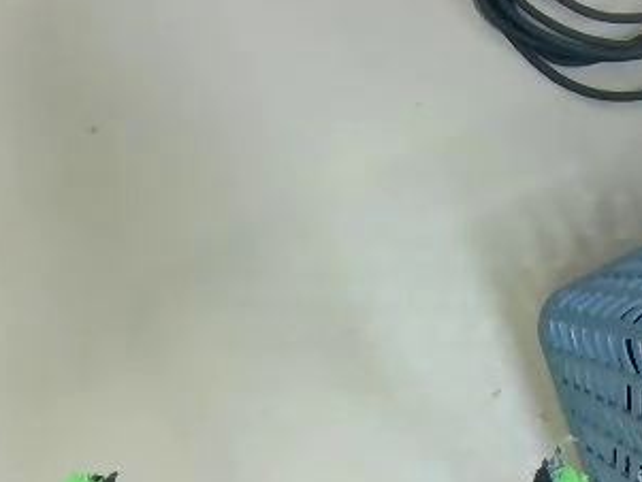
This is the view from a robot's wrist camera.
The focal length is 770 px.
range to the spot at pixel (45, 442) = 12.1 inches
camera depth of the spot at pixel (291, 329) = 12.5 inches
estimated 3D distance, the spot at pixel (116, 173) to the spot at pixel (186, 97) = 1.7 inches
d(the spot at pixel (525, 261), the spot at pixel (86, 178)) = 7.5 inches
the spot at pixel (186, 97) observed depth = 12.2 inches
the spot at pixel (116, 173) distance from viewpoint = 12.1 inches
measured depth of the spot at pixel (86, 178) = 12.1 inches
